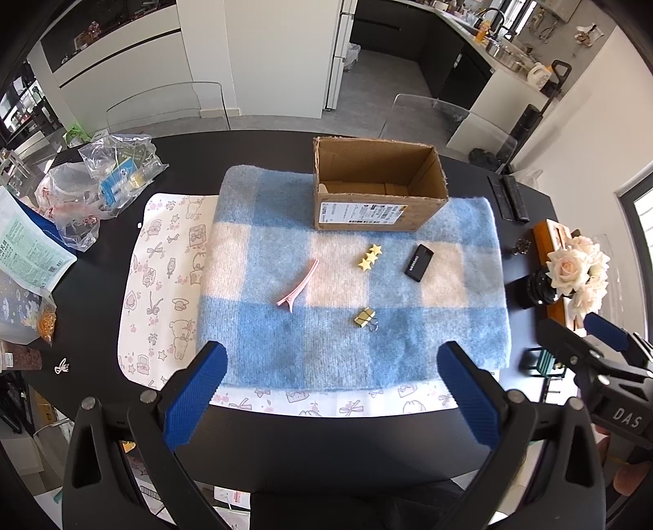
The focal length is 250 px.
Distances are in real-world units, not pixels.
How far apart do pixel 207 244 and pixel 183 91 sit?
1678 millimetres

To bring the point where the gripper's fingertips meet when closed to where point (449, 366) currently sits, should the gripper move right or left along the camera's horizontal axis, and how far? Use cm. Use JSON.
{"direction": "right", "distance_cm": 5.1}

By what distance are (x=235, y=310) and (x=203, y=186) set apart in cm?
29.0

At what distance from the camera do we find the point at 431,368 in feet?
1.250

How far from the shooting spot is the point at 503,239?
20.73 inches

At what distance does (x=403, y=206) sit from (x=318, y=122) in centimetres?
150.6

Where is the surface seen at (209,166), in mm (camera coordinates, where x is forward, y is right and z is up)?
(484, -278, 235)

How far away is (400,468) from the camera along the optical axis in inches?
13.63

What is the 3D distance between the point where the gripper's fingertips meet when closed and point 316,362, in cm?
25.4

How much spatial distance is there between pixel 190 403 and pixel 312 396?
1.122 ft

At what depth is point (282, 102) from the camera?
4.575ft

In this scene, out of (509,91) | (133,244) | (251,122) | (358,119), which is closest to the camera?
(133,244)

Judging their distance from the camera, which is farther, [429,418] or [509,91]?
[509,91]

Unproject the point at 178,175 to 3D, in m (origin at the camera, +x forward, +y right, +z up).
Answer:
(0.468, -0.353, 0.217)

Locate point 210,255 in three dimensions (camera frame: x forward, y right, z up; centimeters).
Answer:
(38.7, -20.4, 2.4)

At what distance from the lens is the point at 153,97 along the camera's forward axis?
116.2cm

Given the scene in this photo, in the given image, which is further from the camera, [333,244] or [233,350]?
[333,244]

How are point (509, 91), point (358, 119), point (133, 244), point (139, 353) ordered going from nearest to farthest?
point (139, 353) < point (133, 244) < point (509, 91) < point (358, 119)

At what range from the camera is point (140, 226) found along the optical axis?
421 millimetres

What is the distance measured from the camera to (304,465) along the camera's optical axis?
1.096ft

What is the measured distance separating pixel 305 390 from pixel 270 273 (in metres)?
0.199

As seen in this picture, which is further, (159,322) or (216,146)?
(216,146)

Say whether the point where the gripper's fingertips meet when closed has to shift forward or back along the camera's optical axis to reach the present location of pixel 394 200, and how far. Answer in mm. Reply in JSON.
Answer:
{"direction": "forward", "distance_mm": 202}

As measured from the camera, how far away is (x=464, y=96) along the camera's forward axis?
1.291 metres

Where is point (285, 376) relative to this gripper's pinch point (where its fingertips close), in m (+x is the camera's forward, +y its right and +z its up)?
(0.219, -0.070, -0.126)

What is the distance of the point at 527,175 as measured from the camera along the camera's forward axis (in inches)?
51.83

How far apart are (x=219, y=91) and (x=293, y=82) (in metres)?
0.524
